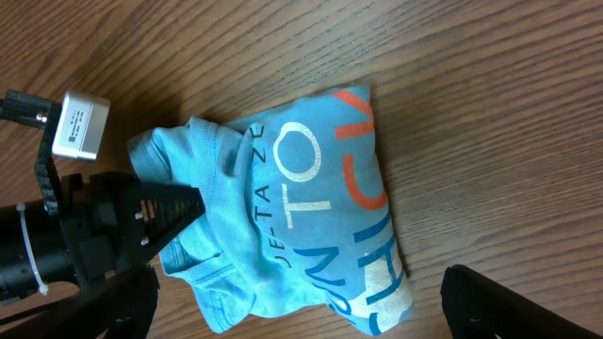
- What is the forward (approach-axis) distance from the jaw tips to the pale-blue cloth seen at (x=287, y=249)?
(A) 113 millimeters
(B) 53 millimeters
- (A) 113 millimeters
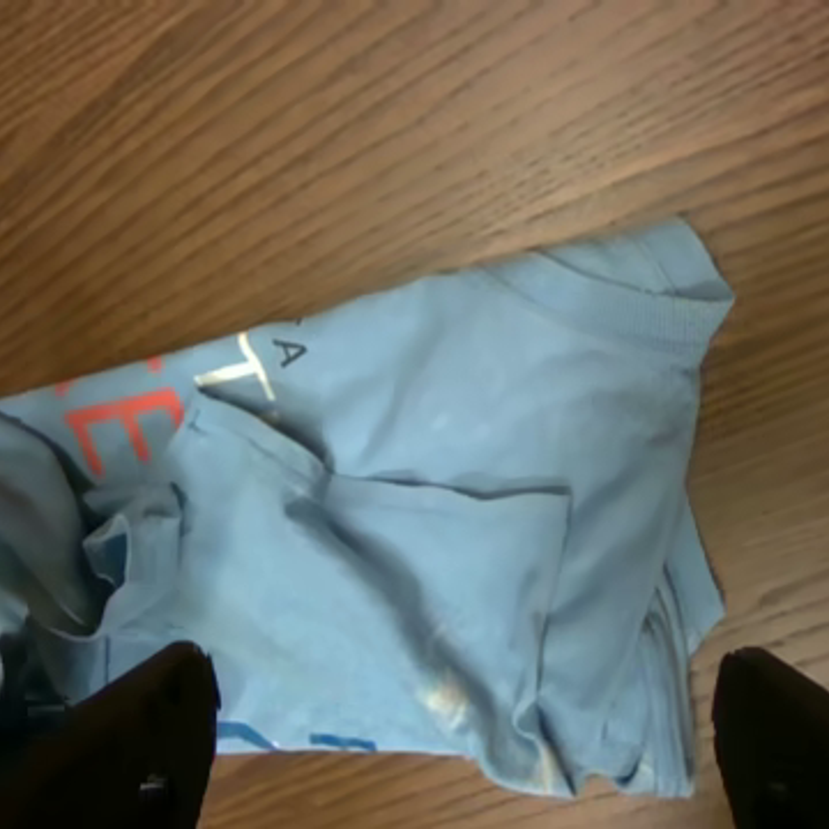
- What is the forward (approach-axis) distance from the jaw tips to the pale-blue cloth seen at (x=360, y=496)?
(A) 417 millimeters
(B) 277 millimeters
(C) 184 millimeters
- (C) 184 millimeters
